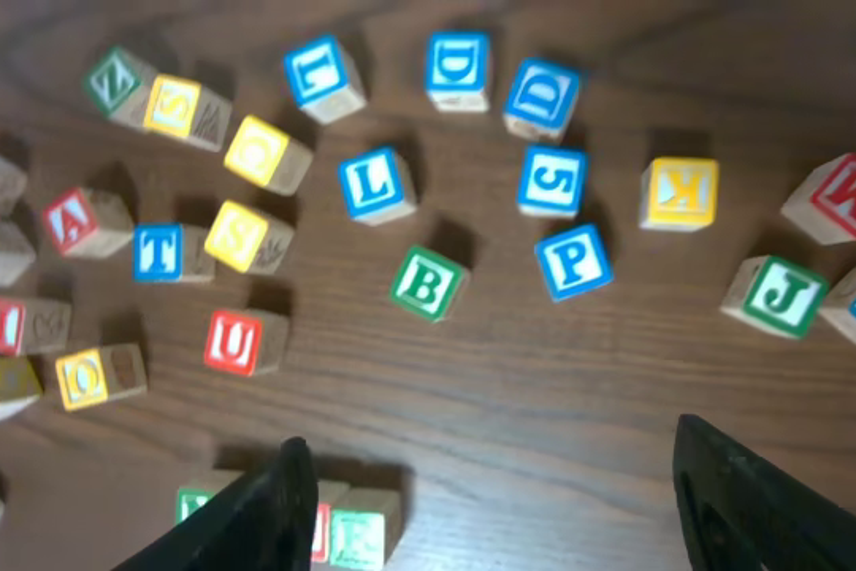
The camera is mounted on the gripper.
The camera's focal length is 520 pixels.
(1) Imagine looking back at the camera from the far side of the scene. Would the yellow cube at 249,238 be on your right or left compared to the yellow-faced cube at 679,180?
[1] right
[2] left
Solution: [1]
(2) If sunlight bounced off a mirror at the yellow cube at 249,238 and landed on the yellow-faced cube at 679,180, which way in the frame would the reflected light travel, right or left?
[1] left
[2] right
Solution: [2]
